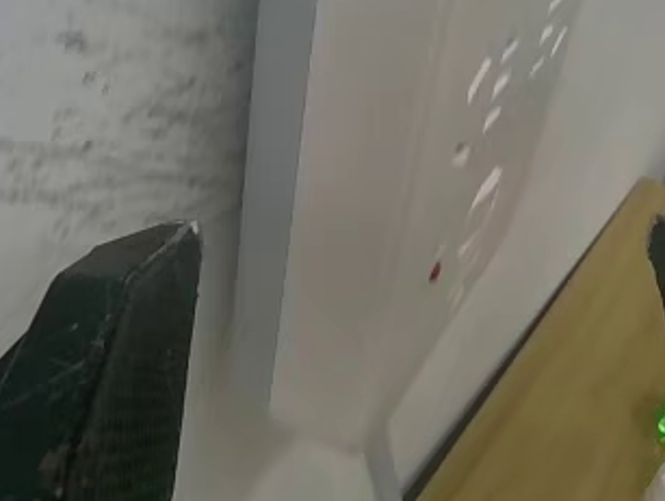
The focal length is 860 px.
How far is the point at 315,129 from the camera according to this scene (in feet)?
0.38

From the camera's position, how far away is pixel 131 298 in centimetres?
7.7

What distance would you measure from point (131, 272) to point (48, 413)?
0.057ft

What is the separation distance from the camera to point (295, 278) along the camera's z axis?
0.13 metres

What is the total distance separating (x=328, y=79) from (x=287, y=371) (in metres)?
0.05

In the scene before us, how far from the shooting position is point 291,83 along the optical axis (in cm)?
11.4

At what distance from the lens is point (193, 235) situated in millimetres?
93

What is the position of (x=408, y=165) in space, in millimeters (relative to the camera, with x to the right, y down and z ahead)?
(11, -12, 122)

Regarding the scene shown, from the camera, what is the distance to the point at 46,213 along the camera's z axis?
107 mm

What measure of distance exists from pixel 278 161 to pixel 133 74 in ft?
0.08

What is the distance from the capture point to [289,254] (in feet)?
0.42

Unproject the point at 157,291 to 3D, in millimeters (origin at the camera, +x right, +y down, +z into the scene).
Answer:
(-17, 4, 83)

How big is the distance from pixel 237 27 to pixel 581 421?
1.071 ft

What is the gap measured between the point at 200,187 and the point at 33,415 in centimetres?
6.4

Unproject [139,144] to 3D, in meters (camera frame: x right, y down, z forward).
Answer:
(-0.025, -0.014, 0.114)

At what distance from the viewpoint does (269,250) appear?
13.1 cm

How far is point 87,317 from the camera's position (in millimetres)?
74

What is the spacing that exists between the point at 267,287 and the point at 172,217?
2.0 centimetres
